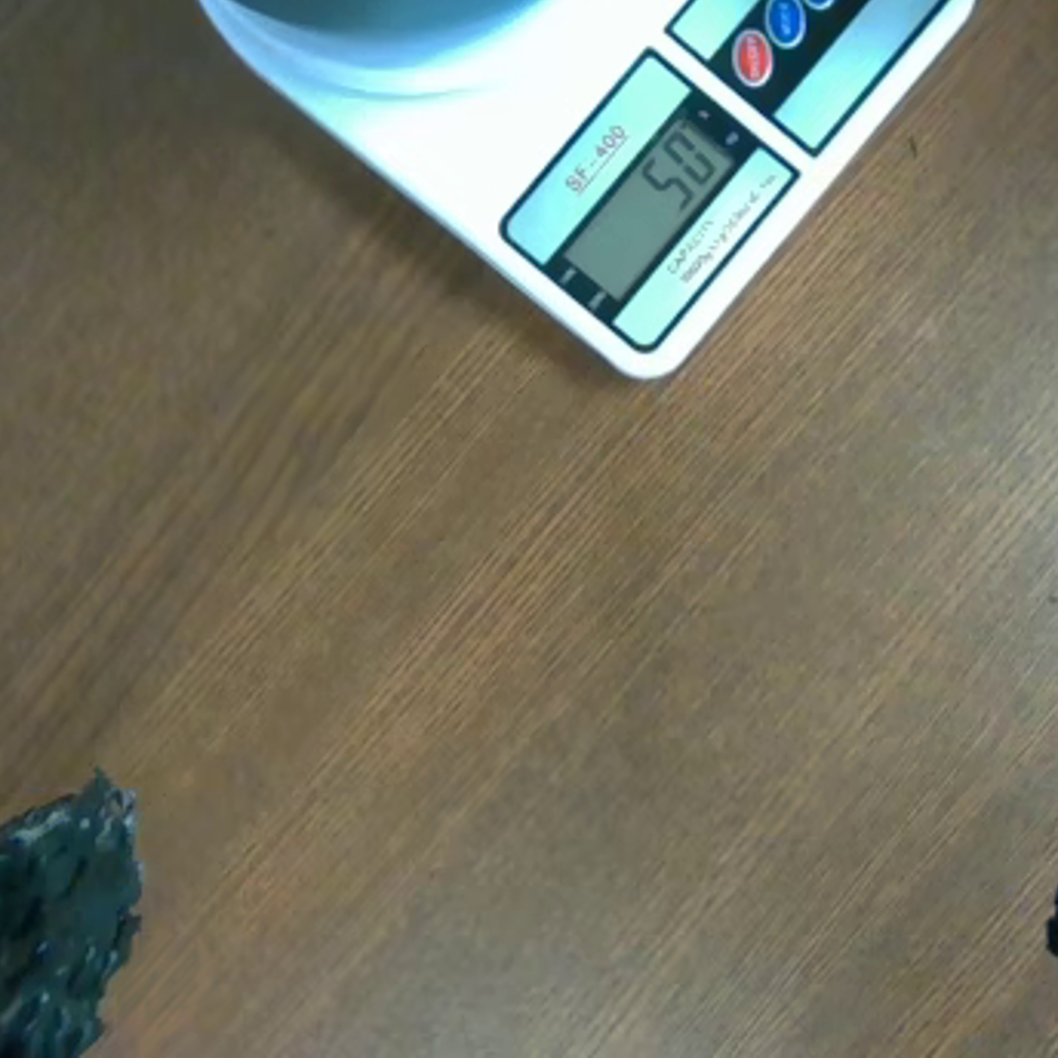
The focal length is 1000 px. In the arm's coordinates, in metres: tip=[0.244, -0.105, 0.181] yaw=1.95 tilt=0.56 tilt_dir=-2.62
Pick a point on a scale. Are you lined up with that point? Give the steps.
Scale: pixel (622, 124)
Spot straight below the gripper: (670, 690)
Gap right in the image: about -0.012 m
Gap up in the image: about 0.159 m
Image right, in the arm's axes = (cos(yaw), sin(yaw)) = (cos(1.95), sin(1.95)) = (-0.370, 0.929)
Image up, in the arm's axes = (-sin(yaw), cos(yaw)) = (-0.929, -0.370)
Move = gap right * image right + gap up * image up = -0.012 * (-0.370, 0.929) + 0.159 * (-0.929, -0.370) = (-0.143, -0.070) m
New position = tip + move = (0.244, -0.105) + (-0.143, -0.070) = (0.101, -0.175) m
Length of the move = sqrt((-0.143)^2 + (-0.070)^2) = 0.159 m
Lined up (within 0.02 m)? 0.159 >= 0.02, so no
